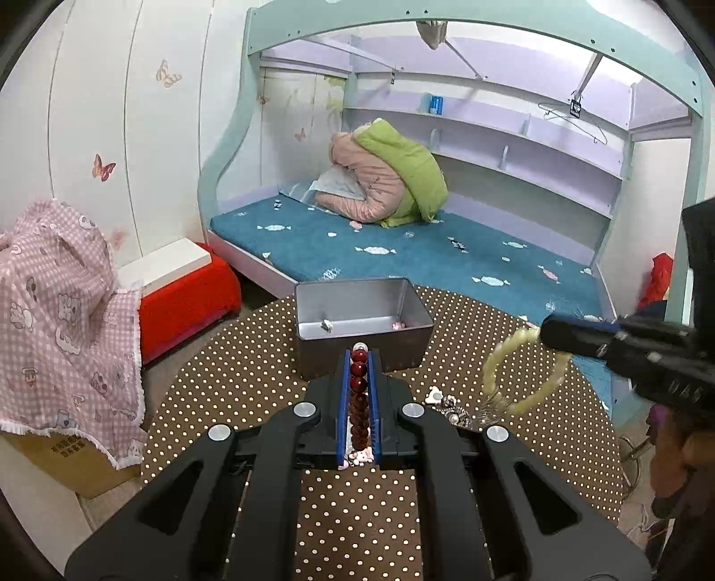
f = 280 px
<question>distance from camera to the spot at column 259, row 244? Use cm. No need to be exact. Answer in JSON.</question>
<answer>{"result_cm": 113}</answer>
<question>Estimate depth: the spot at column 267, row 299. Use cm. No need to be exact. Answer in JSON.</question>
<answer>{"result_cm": 147}</answer>
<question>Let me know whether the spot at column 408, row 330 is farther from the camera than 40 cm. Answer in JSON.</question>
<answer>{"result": false}</answer>
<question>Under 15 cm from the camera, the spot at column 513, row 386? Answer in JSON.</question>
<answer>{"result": false}</answer>
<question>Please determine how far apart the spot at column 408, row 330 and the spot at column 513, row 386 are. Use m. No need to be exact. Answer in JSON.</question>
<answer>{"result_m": 0.17}</answer>
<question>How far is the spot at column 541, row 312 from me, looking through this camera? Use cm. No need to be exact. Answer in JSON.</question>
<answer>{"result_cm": 88}</answer>
